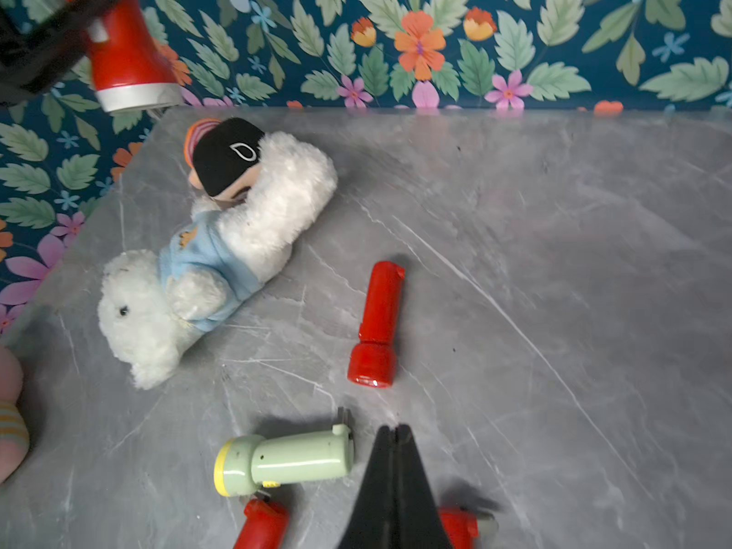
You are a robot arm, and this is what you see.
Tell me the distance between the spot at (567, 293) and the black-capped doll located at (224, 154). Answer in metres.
Approx. 0.433 meters.
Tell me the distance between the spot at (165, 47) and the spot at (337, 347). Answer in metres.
Approx. 0.606 meters.
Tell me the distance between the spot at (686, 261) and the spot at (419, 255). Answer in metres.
Approx. 0.264 meters.
